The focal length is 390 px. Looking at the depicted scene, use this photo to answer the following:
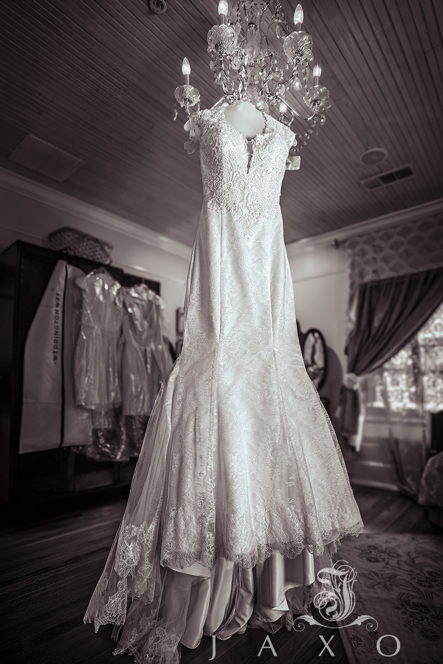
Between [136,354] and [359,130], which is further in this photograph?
[136,354]

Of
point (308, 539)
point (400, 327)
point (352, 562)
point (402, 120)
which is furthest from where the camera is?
point (400, 327)

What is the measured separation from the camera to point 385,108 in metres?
2.65

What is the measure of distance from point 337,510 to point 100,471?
243 centimetres

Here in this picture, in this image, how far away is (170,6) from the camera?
195 cm

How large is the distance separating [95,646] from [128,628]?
0.13 meters

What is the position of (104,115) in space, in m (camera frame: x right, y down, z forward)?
(-0.81, -1.50, 2.70)

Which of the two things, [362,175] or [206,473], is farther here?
[362,175]

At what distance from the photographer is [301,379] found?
1.59 meters

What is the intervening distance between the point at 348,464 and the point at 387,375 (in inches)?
41.2

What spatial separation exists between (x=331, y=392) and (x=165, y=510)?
3475 millimetres

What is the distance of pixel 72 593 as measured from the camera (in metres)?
1.78

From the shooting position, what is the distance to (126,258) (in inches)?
173

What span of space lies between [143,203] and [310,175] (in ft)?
5.43

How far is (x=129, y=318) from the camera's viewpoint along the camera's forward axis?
358cm

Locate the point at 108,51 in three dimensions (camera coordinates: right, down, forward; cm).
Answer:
(-64, -159, 220)

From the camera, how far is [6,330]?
120 inches

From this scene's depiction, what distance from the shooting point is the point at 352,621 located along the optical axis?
1.56 metres

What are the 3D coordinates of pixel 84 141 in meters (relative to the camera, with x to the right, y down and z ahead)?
(-1.04, -1.45, 2.97)

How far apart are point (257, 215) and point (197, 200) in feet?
7.72

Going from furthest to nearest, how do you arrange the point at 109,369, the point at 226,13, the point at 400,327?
the point at 400,327 → the point at 109,369 → the point at 226,13

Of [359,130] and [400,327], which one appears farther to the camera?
[400,327]

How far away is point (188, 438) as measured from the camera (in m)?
1.40
